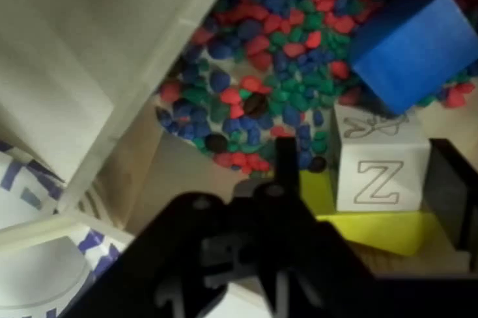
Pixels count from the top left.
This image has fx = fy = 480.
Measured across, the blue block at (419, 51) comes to 36 mm.
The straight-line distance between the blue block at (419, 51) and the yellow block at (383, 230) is 65 mm.
